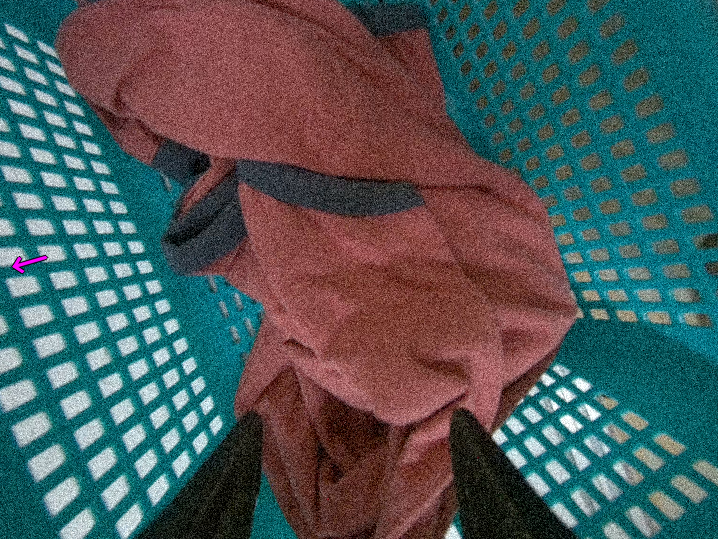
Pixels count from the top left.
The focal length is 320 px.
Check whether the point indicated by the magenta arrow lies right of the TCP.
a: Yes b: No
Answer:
b
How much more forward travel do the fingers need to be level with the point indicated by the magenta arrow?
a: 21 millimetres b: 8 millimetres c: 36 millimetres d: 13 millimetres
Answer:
c
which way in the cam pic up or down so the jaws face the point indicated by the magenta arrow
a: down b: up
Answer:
b
